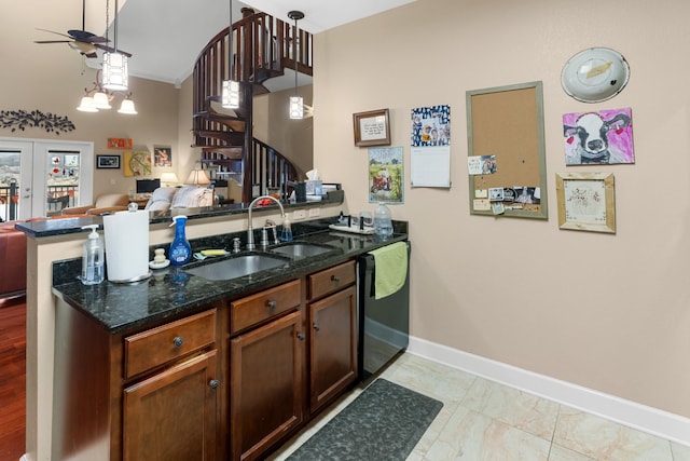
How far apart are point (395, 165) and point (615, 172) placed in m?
1.30

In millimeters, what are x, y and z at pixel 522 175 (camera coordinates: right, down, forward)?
(1041, -323, 2133)

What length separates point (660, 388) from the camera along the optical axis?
185 centimetres

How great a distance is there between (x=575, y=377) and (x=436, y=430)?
89cm

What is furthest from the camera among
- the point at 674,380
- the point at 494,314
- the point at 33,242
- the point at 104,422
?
the point at 494,314

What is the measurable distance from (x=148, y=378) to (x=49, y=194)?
7.81 meters

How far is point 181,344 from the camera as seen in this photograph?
1.27 m

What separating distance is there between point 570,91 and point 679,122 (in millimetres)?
498

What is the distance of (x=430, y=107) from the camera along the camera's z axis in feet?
8.03

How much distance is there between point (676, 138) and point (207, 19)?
6.59 metres

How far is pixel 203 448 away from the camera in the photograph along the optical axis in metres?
1.35

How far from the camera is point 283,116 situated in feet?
21.8

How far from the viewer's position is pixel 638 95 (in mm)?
1791

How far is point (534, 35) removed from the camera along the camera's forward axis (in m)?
2.06

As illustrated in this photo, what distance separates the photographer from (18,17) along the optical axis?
247 inches

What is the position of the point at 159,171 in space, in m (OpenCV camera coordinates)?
(-4.27, -1.36, 8.35)

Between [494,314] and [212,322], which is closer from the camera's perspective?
[212,322]

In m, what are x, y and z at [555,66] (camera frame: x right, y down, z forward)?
(1.16, -0.90, 2.00)

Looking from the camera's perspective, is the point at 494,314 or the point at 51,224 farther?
the point at 494,314

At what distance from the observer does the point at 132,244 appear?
151cm

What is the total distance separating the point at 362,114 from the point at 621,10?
1.56 metres

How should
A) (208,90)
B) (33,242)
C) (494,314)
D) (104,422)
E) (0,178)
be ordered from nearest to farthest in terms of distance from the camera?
(104,422) → (33,242) → (494,314) → (208,90) → (0,178)

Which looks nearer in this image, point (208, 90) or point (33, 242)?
point (33, 242)
